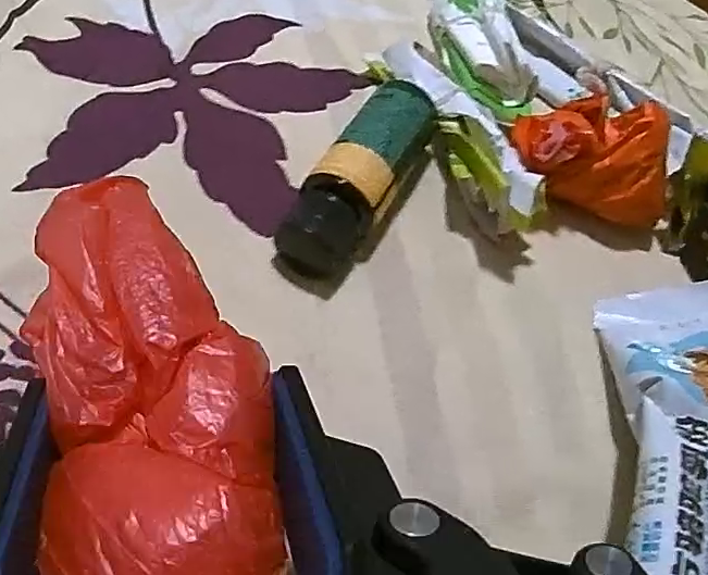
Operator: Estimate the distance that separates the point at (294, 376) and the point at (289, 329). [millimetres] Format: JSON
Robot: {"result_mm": 54}
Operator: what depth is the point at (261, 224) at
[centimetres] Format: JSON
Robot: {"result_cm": 18.8}
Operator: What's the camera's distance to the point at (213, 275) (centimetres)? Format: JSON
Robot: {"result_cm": 17.5}
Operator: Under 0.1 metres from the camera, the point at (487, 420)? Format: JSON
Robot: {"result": false}
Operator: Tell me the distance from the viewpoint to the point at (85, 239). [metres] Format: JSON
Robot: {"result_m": 0.115}
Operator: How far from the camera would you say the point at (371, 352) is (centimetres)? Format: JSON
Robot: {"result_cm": 17.1}
